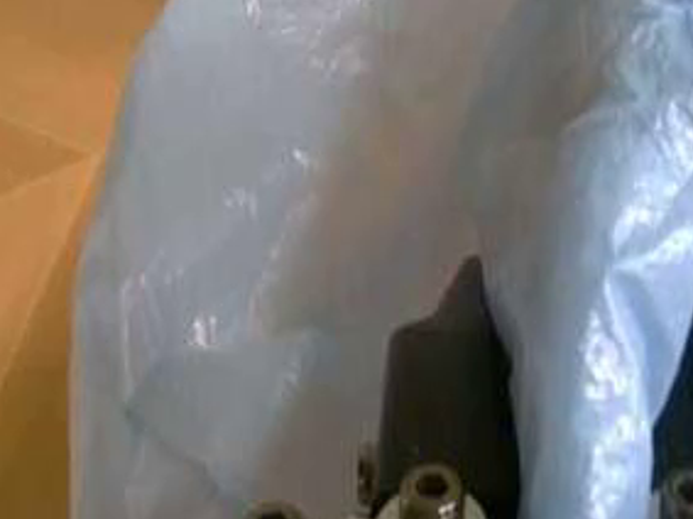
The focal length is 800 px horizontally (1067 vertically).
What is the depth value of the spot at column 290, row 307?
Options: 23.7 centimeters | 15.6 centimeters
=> 15.6 centimeters
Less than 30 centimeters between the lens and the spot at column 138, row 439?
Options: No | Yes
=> Yes
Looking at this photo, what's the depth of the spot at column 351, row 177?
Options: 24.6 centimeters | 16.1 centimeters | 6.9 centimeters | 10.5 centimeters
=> 16.1 centimeters
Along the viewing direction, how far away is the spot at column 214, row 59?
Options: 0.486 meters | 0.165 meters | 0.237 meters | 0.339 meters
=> 0.165 meters
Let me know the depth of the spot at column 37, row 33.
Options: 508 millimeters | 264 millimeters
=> 508 millimeters
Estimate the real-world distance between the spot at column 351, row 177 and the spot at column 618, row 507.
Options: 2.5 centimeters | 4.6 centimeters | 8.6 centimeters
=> 8.6 centimeters
